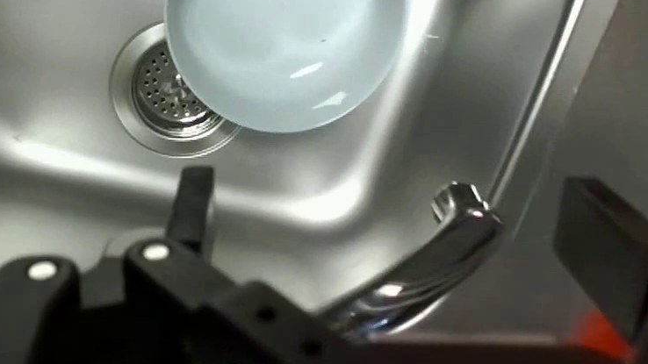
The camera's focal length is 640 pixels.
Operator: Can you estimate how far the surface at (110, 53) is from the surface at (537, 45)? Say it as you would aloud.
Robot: thirty-two centimetres
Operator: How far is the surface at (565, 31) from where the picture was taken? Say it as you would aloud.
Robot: forty-two centimetres
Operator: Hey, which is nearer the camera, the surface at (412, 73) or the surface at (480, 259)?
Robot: the surface at (480, 259)
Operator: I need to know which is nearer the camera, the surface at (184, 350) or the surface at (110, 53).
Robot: the surface at (184, 350)
